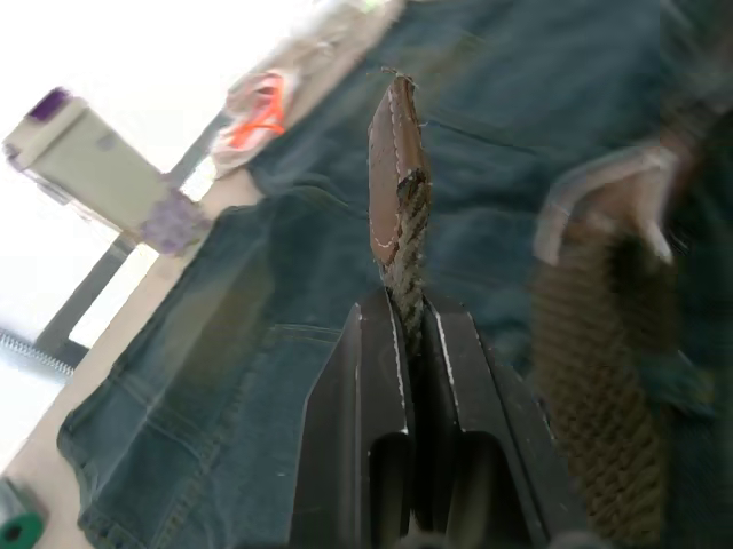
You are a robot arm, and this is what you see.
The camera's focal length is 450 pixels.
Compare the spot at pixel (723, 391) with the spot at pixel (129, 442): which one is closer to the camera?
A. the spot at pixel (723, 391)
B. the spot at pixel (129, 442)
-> A
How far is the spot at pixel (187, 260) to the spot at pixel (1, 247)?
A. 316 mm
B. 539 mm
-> A
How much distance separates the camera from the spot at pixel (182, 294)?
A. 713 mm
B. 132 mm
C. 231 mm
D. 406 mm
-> D
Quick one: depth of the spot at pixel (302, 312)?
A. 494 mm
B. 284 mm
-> B
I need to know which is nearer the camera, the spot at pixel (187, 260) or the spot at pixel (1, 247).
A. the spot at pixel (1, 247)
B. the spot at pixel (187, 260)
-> B
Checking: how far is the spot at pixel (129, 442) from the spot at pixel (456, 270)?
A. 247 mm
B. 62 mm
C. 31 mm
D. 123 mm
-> A
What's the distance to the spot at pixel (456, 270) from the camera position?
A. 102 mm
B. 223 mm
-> B
